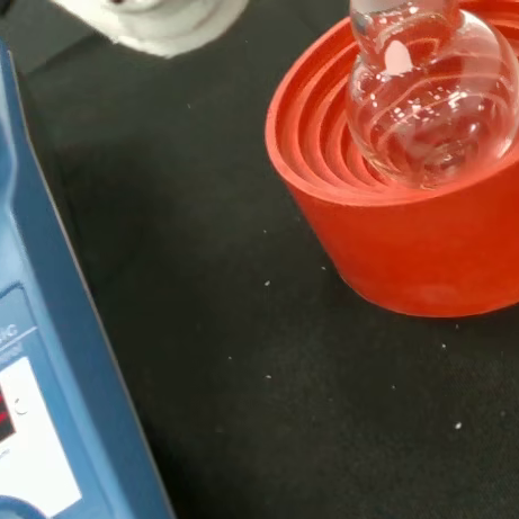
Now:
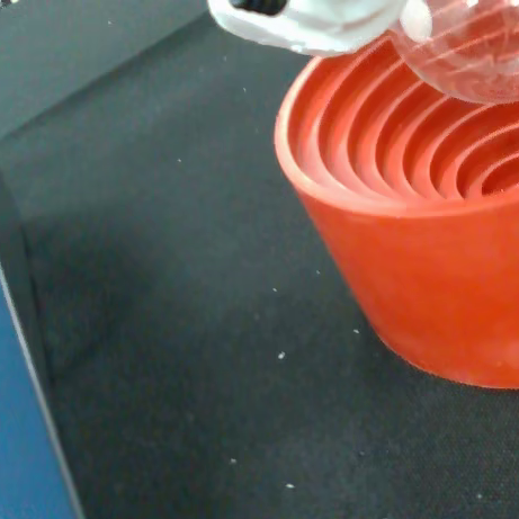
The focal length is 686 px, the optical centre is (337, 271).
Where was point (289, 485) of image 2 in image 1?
[268, 376]
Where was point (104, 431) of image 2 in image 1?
[134, 332]
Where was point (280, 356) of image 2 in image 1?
[266, 283]
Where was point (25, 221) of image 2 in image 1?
[57, 152]
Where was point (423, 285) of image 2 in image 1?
[363, 246]
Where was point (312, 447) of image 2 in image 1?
[285, 350]
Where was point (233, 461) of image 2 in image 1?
[230, 358]
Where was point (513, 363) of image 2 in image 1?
[425, 300]
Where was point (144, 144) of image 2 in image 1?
[158, 88]
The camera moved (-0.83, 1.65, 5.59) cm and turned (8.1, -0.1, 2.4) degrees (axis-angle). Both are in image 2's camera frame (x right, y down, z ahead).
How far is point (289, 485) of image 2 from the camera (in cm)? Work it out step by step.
In image 1: (268, 376)
Lens distortion: small
Without the rotation = (268, 376) rotated by (-8.1, 0.1, -2.4) degrees = (274, 481)
Shift in x = 274 - 289 = -15 px
Pixels from centre = 274 - 337 = -63 px
Depth = (focal length × move right - pixels from centre × move ahead) / shift = (686 × (-0.83) - (-63) × 5.59) / (-15) = (-569.38 - (-352.17)) / (-15) = -217.21 / (-15) = 14.5 cm
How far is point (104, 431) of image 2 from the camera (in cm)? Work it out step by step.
In image 1: (134, 332)
Lens distortion: small
Without the rotation = (134, 332) rotated by (-8.1, 0.1, -2.4) degrees = (135, 440)
Shift in x = 135 - 104 = 31 px
Pixels from centre = 135 - 337 = -202 px
Depth = (focal length × move right - pixels from centre × move ahead) / shift = (686 × (-0.83) - (-202) × 5.59) / 31 = (-569.38 - (-1129.18)) / 31 = 559.8 / 31 = 18.1 cm
